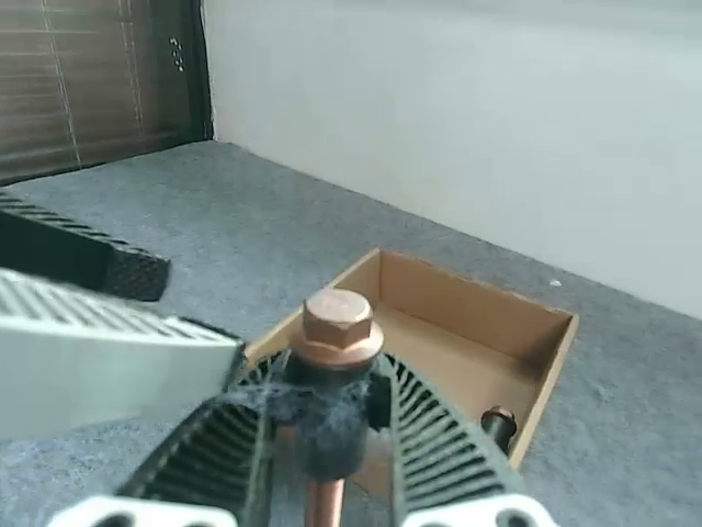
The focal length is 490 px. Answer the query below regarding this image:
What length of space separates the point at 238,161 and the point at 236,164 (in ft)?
0.034

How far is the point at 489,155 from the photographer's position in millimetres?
476

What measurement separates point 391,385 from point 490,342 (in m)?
0.271

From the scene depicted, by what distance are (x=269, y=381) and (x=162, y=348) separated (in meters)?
0.024

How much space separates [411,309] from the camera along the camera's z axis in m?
0.388

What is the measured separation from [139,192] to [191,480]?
571mm

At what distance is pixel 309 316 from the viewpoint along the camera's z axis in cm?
10.4

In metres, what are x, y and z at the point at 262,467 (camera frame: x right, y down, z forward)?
(-0.017, 0.035, 0.086)

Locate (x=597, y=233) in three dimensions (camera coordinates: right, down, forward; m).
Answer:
(0.208, -0.027, 0.440)

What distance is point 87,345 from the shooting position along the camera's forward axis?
8.1cm

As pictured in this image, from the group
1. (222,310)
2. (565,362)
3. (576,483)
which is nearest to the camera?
(576,483)

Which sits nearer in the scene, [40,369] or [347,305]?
[40,369]

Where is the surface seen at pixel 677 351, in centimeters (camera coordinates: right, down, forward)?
(23.7, 6.7, 37.5)

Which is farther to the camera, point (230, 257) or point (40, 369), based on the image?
point (230, 257)

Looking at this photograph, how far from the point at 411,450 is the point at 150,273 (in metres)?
0.076

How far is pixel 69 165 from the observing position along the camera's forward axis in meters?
0.632

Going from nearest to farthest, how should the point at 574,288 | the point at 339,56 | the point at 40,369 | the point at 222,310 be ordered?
the point at 40,369, the point at 222,310, the point at 574,288, the point at 339,56

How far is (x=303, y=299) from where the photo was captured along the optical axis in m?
0.412

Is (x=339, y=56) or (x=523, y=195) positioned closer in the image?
(x=523, y=195)

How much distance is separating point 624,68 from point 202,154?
0.545m

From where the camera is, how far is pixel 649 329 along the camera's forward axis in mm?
397

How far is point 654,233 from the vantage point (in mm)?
412

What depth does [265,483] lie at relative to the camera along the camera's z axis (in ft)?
0.282
